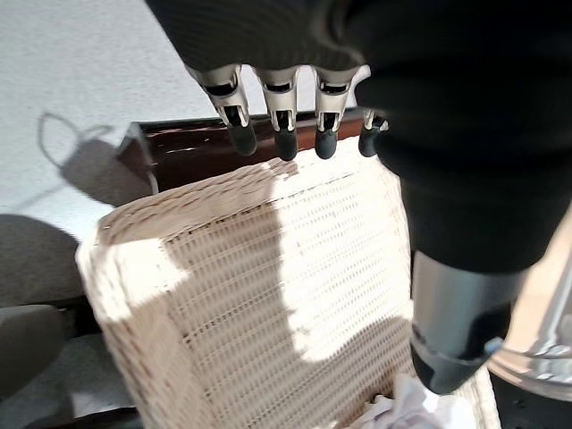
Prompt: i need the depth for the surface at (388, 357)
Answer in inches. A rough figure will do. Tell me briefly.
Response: 14 inches, roughly.

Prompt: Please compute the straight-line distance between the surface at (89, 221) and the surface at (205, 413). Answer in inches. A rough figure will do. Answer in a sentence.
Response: My estimate is 17 inches.

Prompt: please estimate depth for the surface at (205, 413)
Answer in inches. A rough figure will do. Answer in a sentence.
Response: I'd say 9 inches.

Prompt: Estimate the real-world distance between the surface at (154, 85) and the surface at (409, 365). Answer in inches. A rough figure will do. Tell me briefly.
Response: approx 25 inches

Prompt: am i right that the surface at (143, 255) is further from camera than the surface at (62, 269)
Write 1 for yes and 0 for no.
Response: 0

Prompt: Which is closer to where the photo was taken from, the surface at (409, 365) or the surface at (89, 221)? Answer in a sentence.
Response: The nearer one is the surface at (409, 365).

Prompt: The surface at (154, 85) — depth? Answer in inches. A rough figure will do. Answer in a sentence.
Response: It's 21 inches away.

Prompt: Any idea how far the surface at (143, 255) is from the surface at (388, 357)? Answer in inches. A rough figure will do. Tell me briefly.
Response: Approximately 12 inches.

